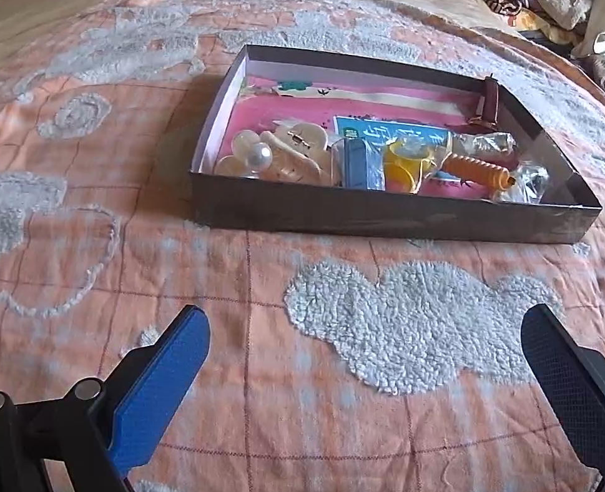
**i need the depth for the point at (367, 136)
Roughly is fine.**
32 centimeters.

**How much more distant than the point at (328, 419) is the point at (412, 320)? Roughly is fine.**
Around 4 centimeters, I think.

**Of the point at (111, 303) and the point at (482, 454), which has the smaller depth?**
The point at (482, 454) is the nearer one.

**Pick the farther one: the point at (296, 84) or the point at (318, 341).**
The point at (296, 84) is deeper.

